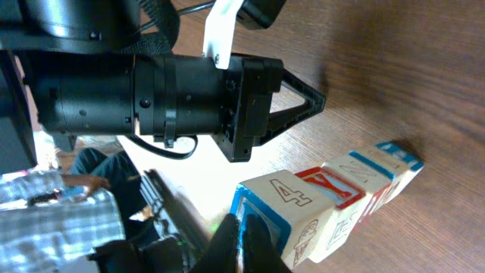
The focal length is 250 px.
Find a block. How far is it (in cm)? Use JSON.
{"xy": [273, 196], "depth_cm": 9.5}
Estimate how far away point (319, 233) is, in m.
0.11
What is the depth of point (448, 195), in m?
0.17
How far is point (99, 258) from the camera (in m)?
0.32
